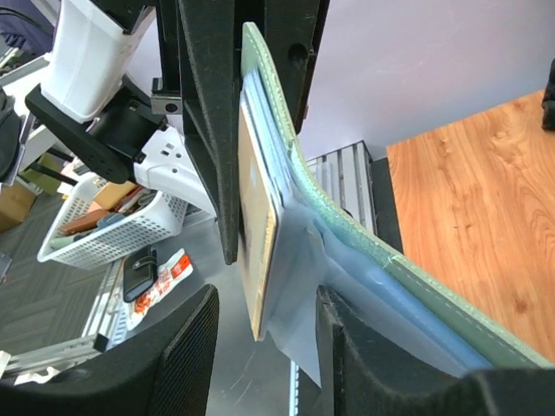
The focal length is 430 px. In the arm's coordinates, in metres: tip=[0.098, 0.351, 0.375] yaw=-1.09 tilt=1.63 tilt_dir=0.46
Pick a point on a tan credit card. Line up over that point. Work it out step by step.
Tan credit card: at (266, 220)
Spot straight below the gripper: (268, 295)
Gap right in the picture ≈ 0.013 m
Gap up in the picture ≈ 0.004 m
Picture right, in the arm's axes = (cos(yaw), sin(yaw)) = (cos(-1.09), sin(-1.09)) = (0.462, -0.887)
Picture up, in the arm's axes = (-sin(yaw), cos(yaw)) = (0.887, 0.462)
Move = gap right · picture right + gap up · picture up = 0.013 · (0.462, -0.887) + 0.004 · (0.887, 0.462) = (0.010, -0.010) m
New position = tip + move = (0.098, 0.351) + (0.010, -0.010) = (0.108, 0.341) m
Distance to move = √(0.010² + (-0.010)²) = 0.014 m
Lined up to begin with (within 0.02 m)? 0.014 < 0.02, so yes
